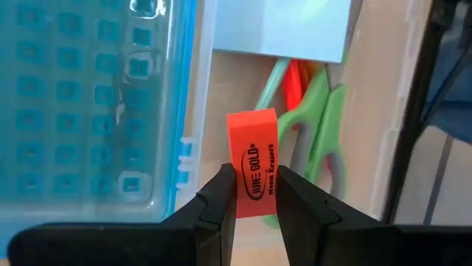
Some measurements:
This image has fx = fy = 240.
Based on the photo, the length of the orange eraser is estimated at 4 centimetres.
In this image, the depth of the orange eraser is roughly 9 centimetres.
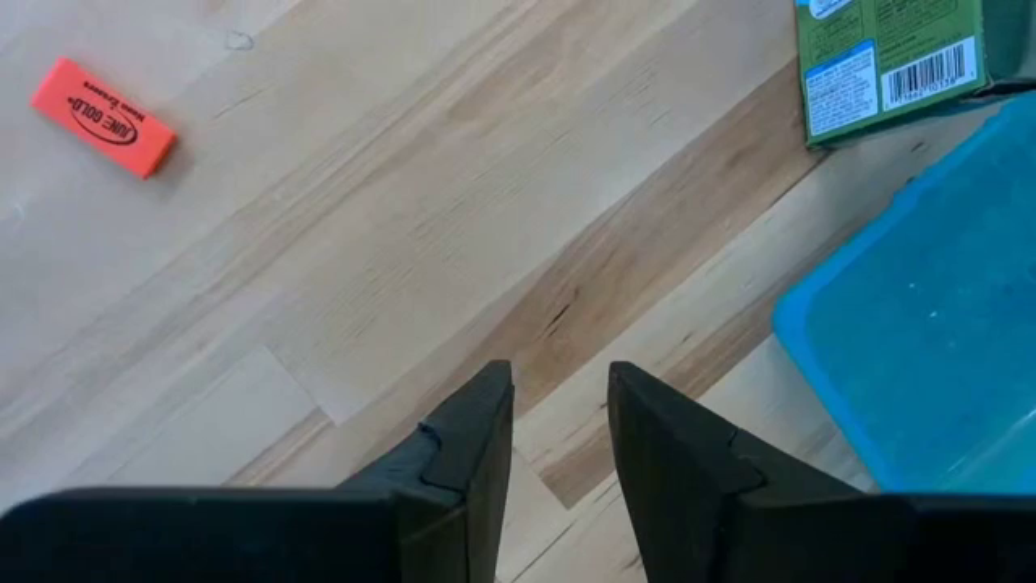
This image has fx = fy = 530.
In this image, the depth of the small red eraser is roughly 19 centimetres.
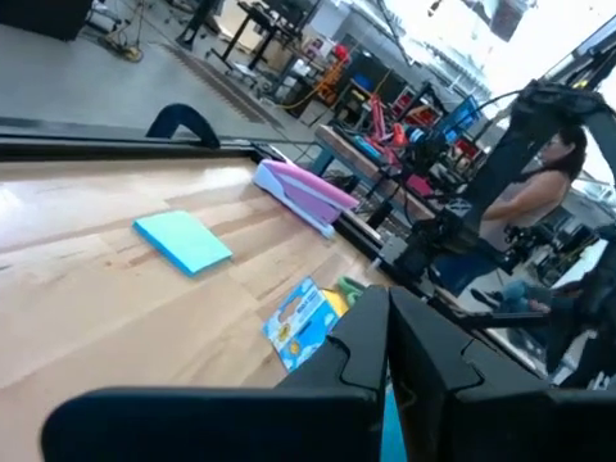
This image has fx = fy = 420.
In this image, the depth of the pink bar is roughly 71 centimetres.
